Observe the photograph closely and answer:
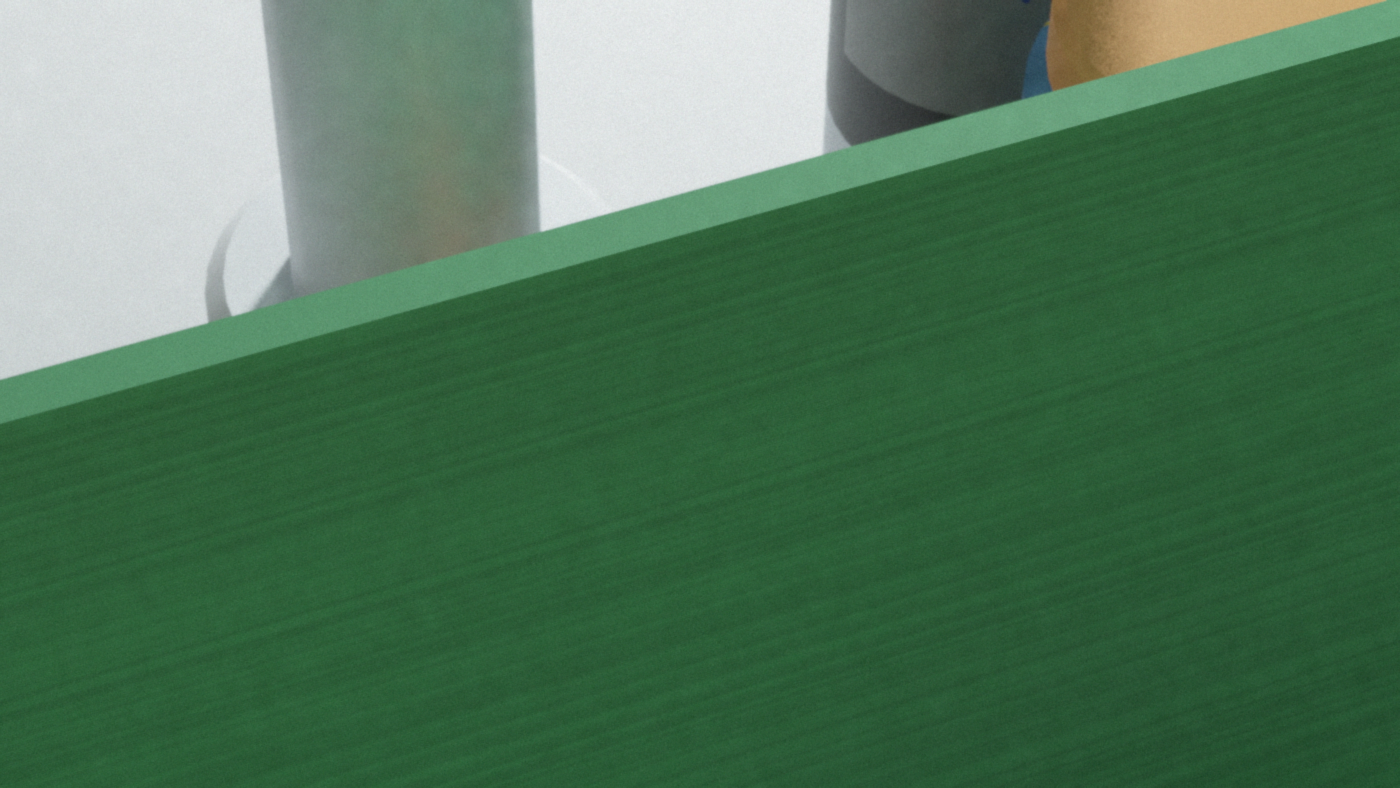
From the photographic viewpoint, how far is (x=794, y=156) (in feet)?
2.29

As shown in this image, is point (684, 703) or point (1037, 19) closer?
point (684, 703)

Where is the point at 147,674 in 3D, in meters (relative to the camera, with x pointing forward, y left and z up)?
(0.393, 0.066, -0.033)

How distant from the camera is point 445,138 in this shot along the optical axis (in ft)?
1.88

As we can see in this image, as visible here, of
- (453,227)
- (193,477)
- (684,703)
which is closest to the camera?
(193,477)

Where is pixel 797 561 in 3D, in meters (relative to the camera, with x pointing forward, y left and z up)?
(0.427, -0.013, -0.022)

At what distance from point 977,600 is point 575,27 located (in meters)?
0.30

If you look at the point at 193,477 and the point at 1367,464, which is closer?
the point at 193,477

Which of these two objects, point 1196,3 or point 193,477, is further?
point 1196,3

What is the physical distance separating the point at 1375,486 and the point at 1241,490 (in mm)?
24

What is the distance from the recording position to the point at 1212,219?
0.41 metres

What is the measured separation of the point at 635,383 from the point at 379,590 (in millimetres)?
41

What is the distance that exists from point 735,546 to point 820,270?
0.156ft

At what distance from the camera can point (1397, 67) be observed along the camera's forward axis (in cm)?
40.2

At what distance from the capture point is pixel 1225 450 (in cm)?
44.7

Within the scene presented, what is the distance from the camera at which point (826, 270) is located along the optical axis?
0.39 metres

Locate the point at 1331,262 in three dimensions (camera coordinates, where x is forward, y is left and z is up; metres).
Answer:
(0.425, -0.081, 0.017)

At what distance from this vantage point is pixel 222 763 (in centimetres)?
41.1

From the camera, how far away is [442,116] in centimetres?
56.9

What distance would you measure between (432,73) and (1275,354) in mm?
182

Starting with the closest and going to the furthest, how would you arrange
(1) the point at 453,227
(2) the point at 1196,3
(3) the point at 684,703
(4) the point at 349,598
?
(4) the point at 349,598 < (3) the point at 684,703 < (2) the point at 1196,3 < (1) the point at 453,227

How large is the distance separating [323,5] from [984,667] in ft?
0.56

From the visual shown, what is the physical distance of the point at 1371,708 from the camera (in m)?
0.51
